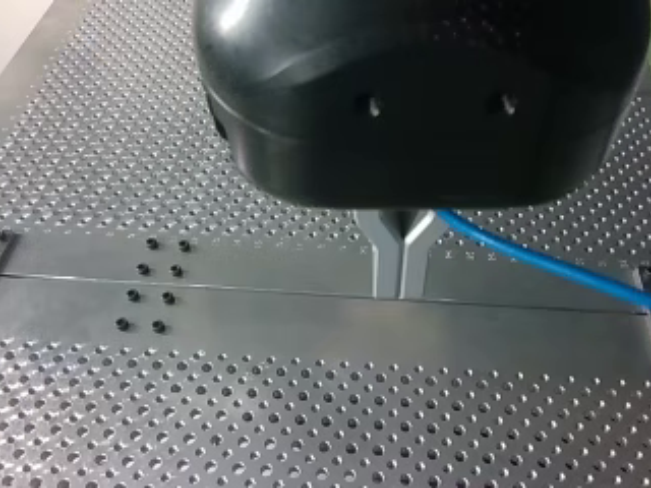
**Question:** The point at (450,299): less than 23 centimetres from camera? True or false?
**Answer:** false

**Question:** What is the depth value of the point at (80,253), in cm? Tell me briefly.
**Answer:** The point at (80,253) lies at roughly 58.0 centimetres from the camera.

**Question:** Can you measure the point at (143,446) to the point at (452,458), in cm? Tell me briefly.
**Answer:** Measured in 3D, the distance from the point at (143,446) to the point at (452,458) is 22.7 centimetres.

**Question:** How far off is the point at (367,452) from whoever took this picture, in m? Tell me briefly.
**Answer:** The point at (367,452) appears at a camera distance of 0.448 metres.

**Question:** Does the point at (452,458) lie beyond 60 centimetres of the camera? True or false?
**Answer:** false

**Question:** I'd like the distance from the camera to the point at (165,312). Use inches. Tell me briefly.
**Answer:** In camera coordinates, the point at (165,312) has a depth of 21.0 inches.

